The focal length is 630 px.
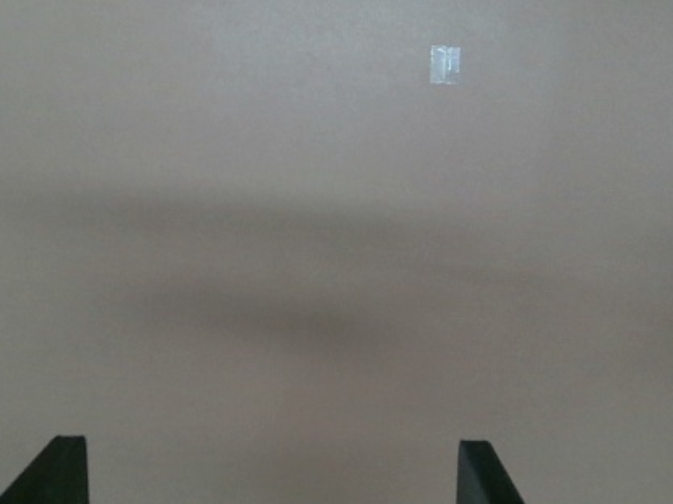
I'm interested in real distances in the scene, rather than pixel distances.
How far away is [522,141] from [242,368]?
0.317 metres

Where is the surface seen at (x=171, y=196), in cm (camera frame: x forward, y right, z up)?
(53.0, -14.1, 4.7)

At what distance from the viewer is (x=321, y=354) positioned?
0.574 metres

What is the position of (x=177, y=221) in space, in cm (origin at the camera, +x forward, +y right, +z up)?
(53.6, -13.7, 2.7)

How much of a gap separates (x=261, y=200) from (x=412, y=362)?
0.660 ft

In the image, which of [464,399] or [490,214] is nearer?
[490,214]

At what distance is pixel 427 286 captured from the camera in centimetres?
56.2

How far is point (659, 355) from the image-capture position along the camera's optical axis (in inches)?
23.27

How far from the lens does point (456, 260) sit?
557 millimetres

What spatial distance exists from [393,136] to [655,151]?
0.744 feet

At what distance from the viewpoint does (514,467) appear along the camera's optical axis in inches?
24.06

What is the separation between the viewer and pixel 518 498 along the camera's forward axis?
127mm

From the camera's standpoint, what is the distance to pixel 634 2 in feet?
1.665

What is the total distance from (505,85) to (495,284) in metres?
0.173

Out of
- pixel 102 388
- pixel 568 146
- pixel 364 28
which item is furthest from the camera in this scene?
pixel 102 388

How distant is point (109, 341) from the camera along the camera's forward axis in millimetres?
561

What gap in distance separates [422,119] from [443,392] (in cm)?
25.1

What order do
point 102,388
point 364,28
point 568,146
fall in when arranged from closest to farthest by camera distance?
point 364,28 → point 568,146 → point 102,388

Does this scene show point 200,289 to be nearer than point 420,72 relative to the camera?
No

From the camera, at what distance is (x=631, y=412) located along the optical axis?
1.981 ft

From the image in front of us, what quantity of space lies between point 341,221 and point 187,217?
132 mm

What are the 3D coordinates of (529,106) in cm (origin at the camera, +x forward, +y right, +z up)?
(52.5, 16.2, 12.3)
